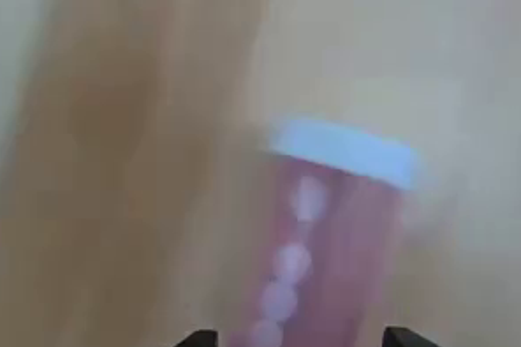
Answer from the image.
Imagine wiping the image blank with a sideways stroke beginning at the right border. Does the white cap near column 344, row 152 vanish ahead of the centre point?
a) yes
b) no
a
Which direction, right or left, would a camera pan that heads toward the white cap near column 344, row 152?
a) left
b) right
b
